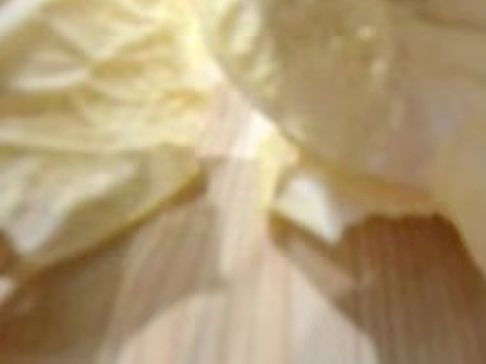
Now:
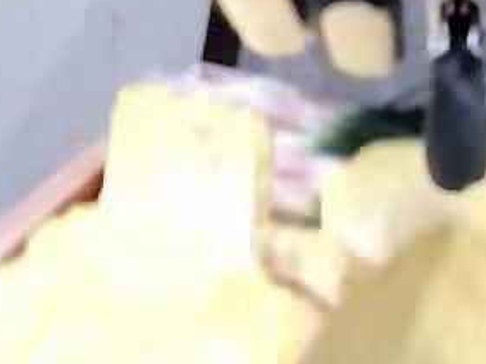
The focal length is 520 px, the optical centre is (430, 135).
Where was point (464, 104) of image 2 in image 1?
moved
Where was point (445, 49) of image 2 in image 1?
moved
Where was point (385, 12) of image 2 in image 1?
moved
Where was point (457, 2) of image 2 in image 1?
moved
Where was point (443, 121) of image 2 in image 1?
moved
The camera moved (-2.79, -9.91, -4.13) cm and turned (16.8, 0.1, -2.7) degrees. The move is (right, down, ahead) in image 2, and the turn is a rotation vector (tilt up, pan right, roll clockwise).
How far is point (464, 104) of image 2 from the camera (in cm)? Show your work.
In image 1: it moved, so can't triangulate
Estimated depth ~ 12.6 cm
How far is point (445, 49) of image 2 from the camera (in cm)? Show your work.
In image 1: it moved, so can't triangulate
Estimated depth ~ 12.8 cm
